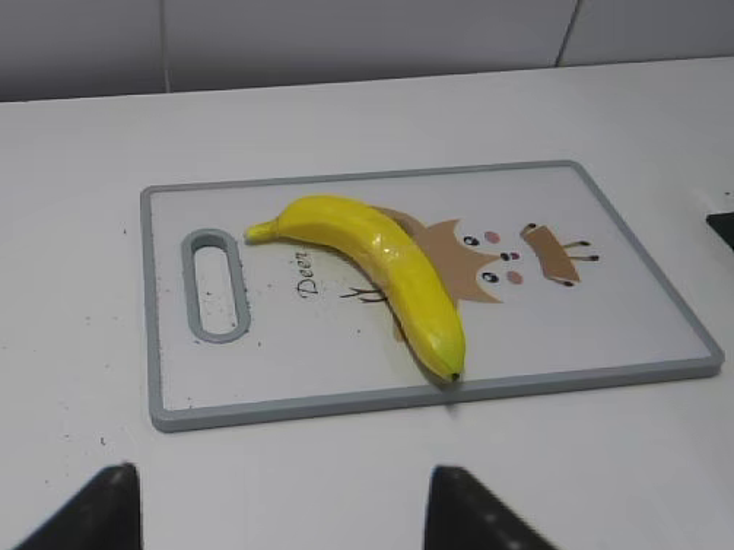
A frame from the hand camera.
In this shot, the vertical image direction of the banana with respect to the cutting board at column 272, row 331 is up.
Direction to move the gripper sideways, away from the banana: left.
